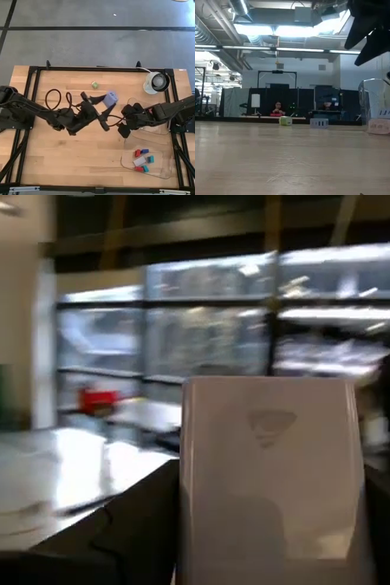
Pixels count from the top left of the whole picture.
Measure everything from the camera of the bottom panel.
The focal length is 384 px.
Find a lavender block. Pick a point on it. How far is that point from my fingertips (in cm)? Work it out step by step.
Where the fingertips would meet: pixel (265, 478), depth ≈ 11.0 cm
Lavender block: pixel (270, 489), depth ≈ 8.7 cm
Forward = object depth - fingertip depth = 8.7 - 11.0 = -2.3 cm
Right of the fingertips ≈ -0.1 cm
Down from the fingertips ≈ -0.1 cm
Total distance = sqrt(forward^2 + right^2 + down^2) = sqrt((-2.3)^2 + (-0.1)^2 + (-0.1)^2) = 2.3 cm
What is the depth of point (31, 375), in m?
4.75
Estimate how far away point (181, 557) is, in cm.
8.4
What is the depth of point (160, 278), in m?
3.98
